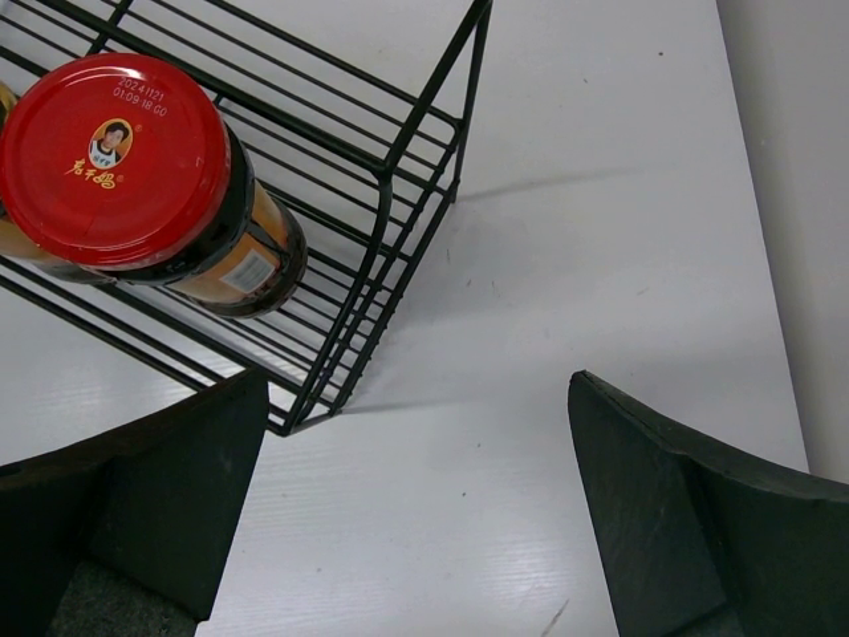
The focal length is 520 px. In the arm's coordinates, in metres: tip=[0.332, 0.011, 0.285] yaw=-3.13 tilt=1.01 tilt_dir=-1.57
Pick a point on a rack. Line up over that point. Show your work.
Rack: at (385, 199)
Going straight down, the gripper lands at: (429, 384)
Error right in the image ≈ -0.014 m
Error up in the image ≈ 0.069 m
Image right, in the arm's axes = (cos(yaw), sin(yaw)) = (cos(-3.13), sin(-3.13)) = (-1.000, -0.012)
Image up, in the arm's axes = (-sin(yaw), cos(yaw)) = (0.012, -1.000)
Move = error right * image right + error up * image up = -0.014 * (-1.000, -0.012) + 0.069 * (0.012, -1.000) = (0.015, -0.069) m
Target = tip + move = (0.332, 0.011) + (0.015, -0.069) = (0.347, -0.058) m
Length of the move = sqrt(0.015^2 + (-0.069)^2) = 0.071 m
Lined up to begin with (within 0.02 m)? 0.071 >= 0.02, so no
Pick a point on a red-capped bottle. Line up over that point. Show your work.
Red-capped bottle: at (113, 159)
Going straight down, the gripper lands at: (429, 384)
Error right in the image ≈ -0.088 m
Error up in the image ≈ 0.063 m
Image right, in the arm's axes = (cos(yaw), sin(yaw)) = (cos(-3.13), sin(-3.13)) = (-1.000, -0.012)
Image up, in the arm's axes = (-sin(yaw), cos(yaw)) = (0.012, -1.000)
Move = error right * image right + error up * image up = -0.088 * (-1.000, -0.012) + 0.063 * (0.012, -1.000) = (0.089, -0.062) m
Target = tip + move = (0.332, 0.011) + (0.089, -0.062) = (0.421, -0.051) m
Length of the move = sqrt(0.089^2 + (-0.062)^2) = 0.108 m
Lined up to begin with (within 0.02 m)? 0.108 >= 0.02, so no
